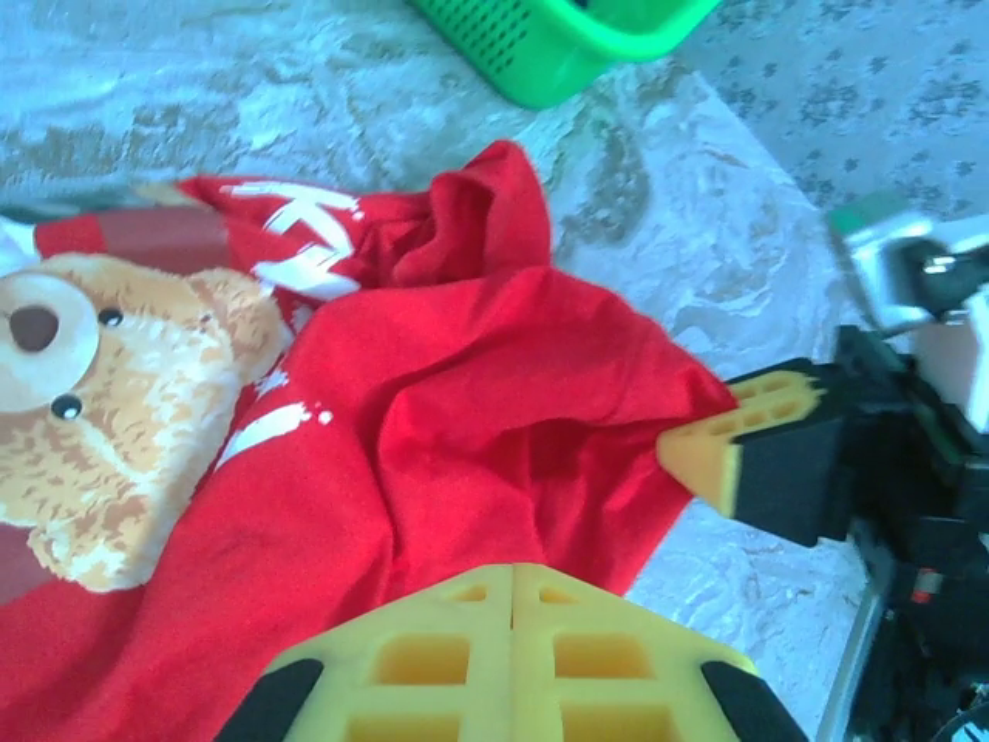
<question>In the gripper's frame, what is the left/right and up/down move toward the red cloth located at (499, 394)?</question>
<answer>Left 0.004 m, down 0.044 m.</answer>
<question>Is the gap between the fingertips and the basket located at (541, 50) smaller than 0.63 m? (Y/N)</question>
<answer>Y.</answer>
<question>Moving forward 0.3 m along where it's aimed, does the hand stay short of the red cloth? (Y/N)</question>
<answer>N.</answer>
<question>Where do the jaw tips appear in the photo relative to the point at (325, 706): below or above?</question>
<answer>Above.</answer>
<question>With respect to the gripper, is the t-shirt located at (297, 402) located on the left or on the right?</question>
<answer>Left.</answer>
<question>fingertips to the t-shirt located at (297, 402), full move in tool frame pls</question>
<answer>Left 0.079 m, down 0.036 m, forward 0.130 m.</answer>
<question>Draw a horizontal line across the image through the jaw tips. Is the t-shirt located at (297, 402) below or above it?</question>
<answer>Above.</answer>
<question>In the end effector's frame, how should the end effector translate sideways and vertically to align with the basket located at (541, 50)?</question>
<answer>Right 0.018 m, up 0.089 m.</answer>
